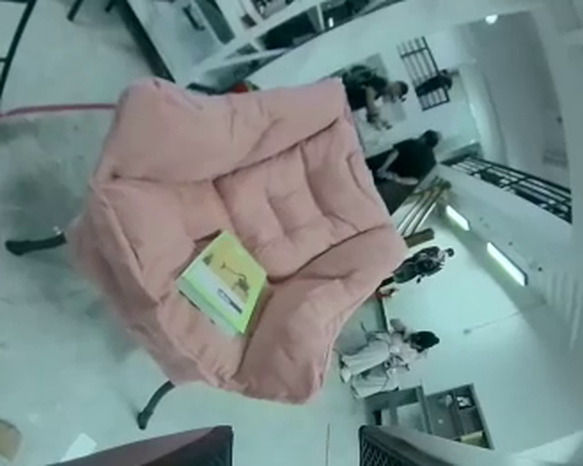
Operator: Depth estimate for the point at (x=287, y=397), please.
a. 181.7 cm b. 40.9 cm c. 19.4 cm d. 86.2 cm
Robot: b. 40.9 cm
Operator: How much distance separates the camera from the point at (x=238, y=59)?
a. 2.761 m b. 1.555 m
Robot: b. 1.555 m
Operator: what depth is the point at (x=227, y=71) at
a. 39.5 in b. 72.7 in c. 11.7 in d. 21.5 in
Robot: b. 72.7 in
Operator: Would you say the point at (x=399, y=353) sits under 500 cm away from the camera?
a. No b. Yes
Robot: b. Yes
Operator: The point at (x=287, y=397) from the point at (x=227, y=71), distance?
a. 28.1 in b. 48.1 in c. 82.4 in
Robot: c. 82.4 in
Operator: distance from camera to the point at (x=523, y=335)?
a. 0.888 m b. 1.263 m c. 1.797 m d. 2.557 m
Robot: d. 2.557 m
